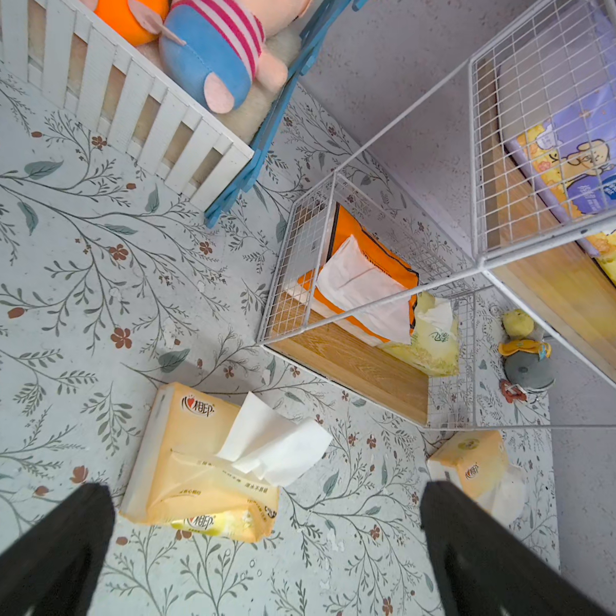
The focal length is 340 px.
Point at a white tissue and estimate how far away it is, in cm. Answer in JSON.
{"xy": [270, 447], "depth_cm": 27.0}
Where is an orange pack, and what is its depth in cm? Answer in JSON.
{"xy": [349, 227], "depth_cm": 37.7}
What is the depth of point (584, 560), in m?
0.660
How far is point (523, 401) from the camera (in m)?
0.680
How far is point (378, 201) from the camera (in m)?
0.560
